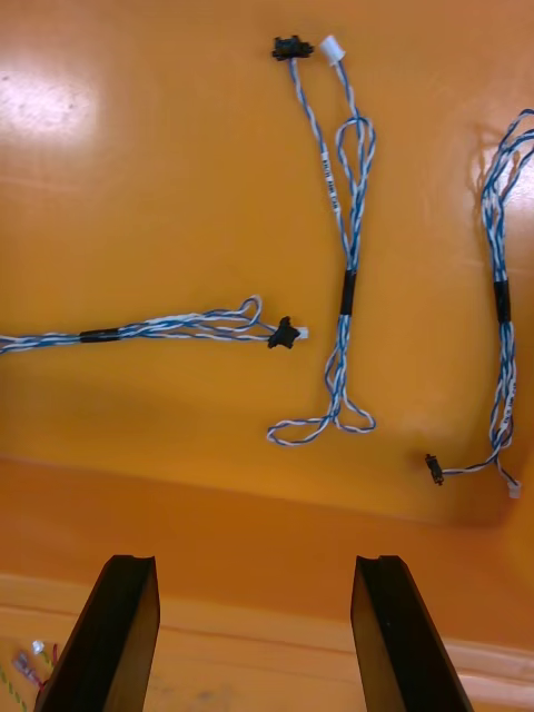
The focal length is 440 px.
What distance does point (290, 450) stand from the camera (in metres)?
0.217

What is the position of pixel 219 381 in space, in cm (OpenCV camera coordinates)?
(-1.8, 1.2, 20.6)

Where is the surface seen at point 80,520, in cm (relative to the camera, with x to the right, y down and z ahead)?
(-7.9, 7.3, 19.5)

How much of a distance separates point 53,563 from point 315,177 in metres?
0.186

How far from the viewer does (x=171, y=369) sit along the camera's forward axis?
0.204 meters

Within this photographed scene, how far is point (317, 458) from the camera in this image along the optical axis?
0.218m

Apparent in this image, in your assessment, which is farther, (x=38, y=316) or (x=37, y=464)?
(x=37, y=464)

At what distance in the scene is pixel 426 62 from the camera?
0.536 ft

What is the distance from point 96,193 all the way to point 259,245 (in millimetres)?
71

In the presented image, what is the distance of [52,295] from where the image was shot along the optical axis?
0.636 ft

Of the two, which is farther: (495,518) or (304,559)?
(495,518)

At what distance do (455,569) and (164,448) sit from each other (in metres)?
0.150

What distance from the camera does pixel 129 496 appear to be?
0.696 ft

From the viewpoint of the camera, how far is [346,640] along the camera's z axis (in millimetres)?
173

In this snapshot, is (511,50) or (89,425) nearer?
(511,50)

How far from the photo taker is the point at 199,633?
17.2cm

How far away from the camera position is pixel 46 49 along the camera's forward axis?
6.49 inches

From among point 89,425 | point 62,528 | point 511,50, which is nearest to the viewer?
point 511,50

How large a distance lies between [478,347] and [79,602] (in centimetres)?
19.9

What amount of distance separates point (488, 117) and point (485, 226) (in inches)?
1.62

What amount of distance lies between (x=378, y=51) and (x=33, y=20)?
0.129 m

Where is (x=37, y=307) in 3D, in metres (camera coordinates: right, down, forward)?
(-0.099, -0.022, 0.196)

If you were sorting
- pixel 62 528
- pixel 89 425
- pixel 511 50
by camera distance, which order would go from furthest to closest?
pixel 89 425 > pixel 62 528 > pixel 511 50
